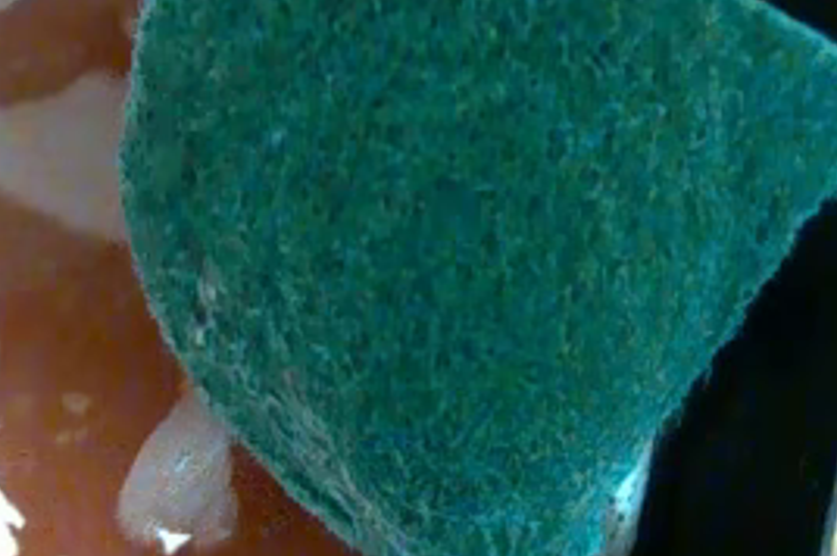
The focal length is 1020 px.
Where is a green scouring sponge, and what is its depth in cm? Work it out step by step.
Pixel: (495, 142)
Endpoints: (126, 127), (647, 442)
Span in the image = √((647 - 126)² + (442 - 127)²) = 609 px
Physical span ≈ 5.2 cm
Distance = focal length · physical span / span in the image = 1020 · 5.2 / 609 = 8.7 cm
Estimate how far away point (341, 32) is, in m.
0.084
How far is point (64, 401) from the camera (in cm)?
11.6
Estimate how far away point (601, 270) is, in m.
0.085
